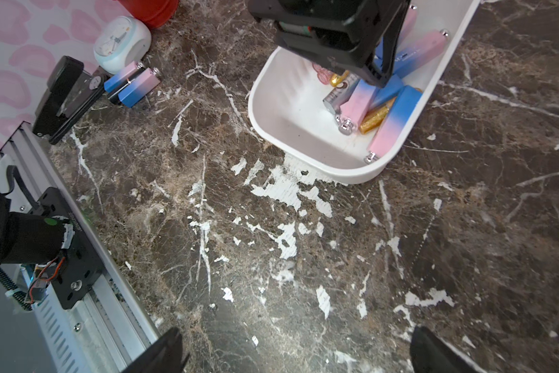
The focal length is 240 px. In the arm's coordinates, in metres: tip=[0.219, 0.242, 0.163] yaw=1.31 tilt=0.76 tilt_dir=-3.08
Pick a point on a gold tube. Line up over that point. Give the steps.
Gold tube: at (377, 114)
Where the gripper would land: (342, 277)
Error right in the image: about 0.046 m
Error up in the image: about 0.159 m
Image right, in the arm's axes = (cos(yaw), sin(yaw)) = (cos(1.31), sin(1.31)) = (0.258, 0.966)
Image up, in the arm's axes = (-sin(yaw), cos(yaw)) = (-0.966, 0.258)
Move = error right * image right + error up * image up = 0.046 * (0.258, 0.966) + 0.159 * (-0.966, 0.258) = (-0.142, 0.085) m
Target = tip + move = (0.219, 0.242) + (-0.142, 0.085) = (0.077, 0.327) m
Distance to move = sqrt((-0.142)^2 + 0.085^2) = 0.165 m
Lined up before the move (within 0.02 m)? 0.165 >= 0.02, so no
